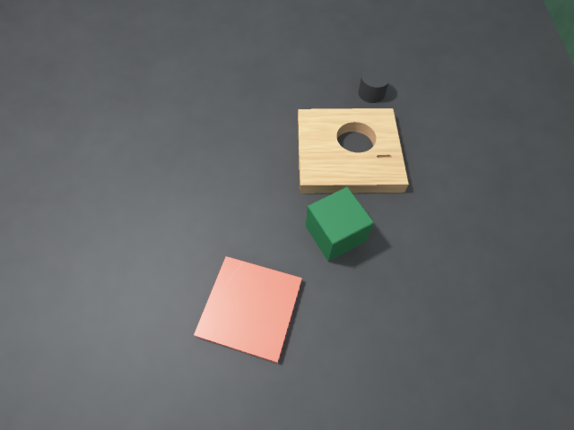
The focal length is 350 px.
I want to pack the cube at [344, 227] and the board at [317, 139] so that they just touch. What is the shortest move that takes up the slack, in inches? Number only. 0.7
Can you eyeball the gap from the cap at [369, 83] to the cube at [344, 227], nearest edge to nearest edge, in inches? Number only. 5.5
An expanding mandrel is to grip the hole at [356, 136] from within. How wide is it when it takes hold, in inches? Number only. 1.5
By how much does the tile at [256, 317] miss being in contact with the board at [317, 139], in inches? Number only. 3.2
